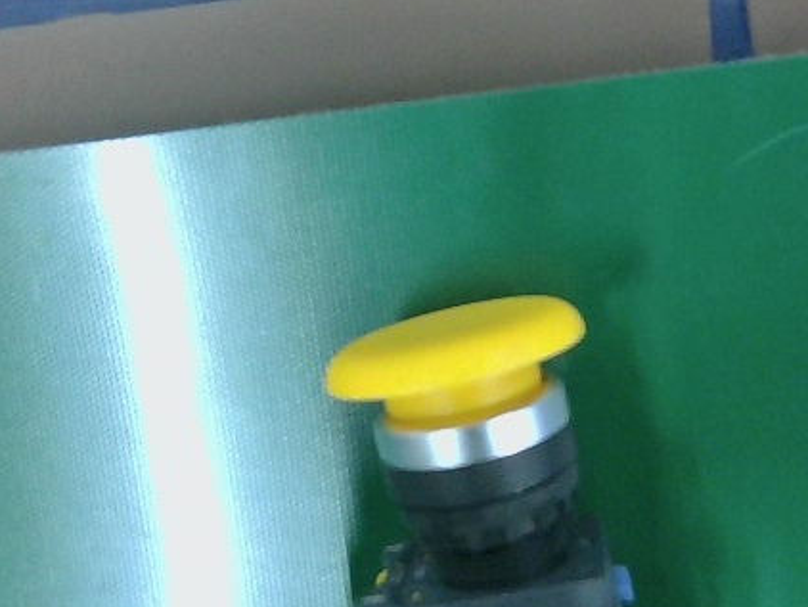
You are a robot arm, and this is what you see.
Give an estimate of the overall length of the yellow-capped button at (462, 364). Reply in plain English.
The longest measurement of the yellow-capped button at (462, 364) is around 3.9 cm.
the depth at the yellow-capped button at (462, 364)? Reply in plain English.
The range from the camera to the yellow-capped button at (462, 364) is 13.0 cm.
